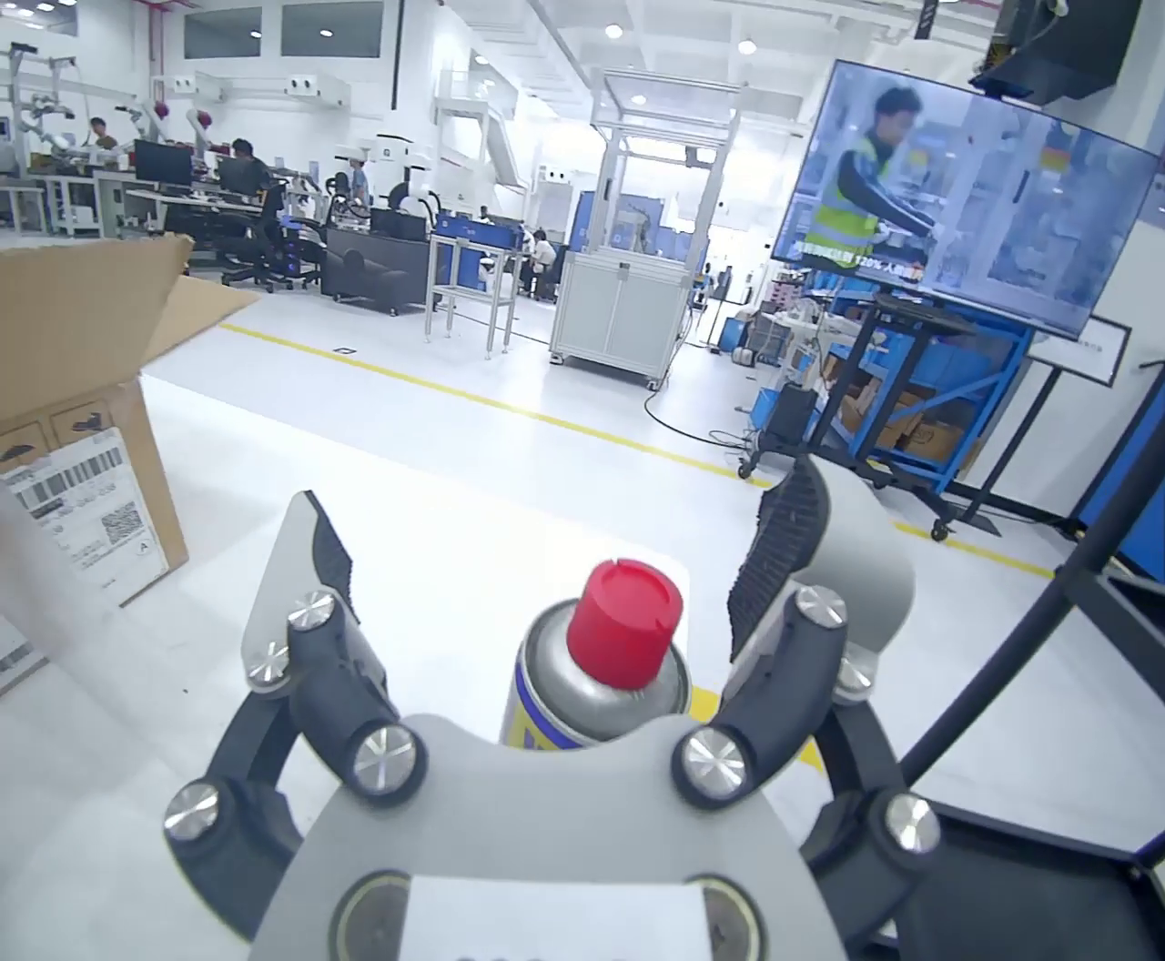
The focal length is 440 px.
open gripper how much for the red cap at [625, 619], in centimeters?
about 3 centimeters
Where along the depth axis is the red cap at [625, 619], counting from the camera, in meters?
about 0.14 meters
